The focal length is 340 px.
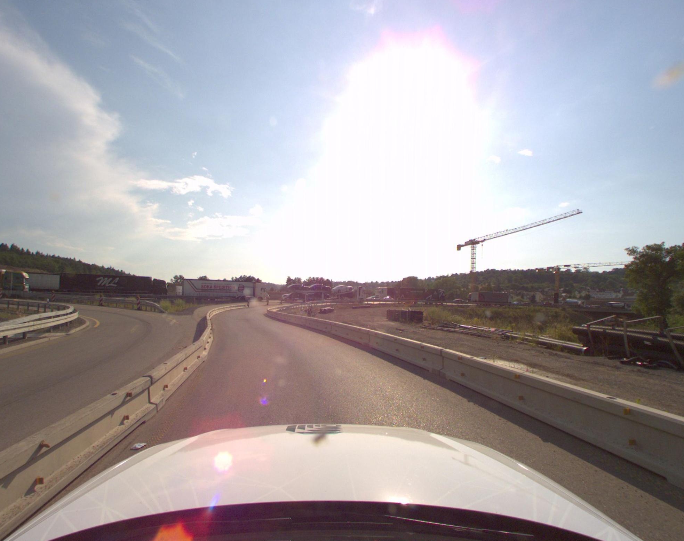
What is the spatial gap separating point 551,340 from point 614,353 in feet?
11.3

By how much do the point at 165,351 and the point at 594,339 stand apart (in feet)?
51.7

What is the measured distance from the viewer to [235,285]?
65.6 m

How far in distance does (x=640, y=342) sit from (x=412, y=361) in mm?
9652

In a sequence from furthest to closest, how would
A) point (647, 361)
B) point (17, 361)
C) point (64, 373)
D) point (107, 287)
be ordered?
point (107, 287), point (647, 361), point (17, 361), point (64, 373)

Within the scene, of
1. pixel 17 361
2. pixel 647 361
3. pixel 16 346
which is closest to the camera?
pixel 17 361

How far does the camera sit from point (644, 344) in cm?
1227

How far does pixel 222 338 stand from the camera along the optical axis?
1227 cm

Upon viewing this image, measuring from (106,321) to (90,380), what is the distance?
58.0ft

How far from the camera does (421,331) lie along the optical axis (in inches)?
833

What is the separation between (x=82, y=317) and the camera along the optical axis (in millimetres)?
23235

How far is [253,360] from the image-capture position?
7926mm

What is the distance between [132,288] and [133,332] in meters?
49.7

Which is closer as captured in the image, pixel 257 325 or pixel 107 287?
pixel 257 325

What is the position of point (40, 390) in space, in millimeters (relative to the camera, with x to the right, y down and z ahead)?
(-5261, 2037, 5234)

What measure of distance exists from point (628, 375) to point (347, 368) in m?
7.60

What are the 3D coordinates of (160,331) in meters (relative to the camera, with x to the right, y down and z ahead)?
(-8.61, 2.83, 14.95)

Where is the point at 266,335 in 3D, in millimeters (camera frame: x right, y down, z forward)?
(-3153, 2627, 13435)

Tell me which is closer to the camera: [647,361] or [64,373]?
[64,373]

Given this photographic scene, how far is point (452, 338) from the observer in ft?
55.8

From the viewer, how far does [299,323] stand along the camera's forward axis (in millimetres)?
18834

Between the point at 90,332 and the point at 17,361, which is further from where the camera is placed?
the point at 90,332

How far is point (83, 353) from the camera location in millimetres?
8993
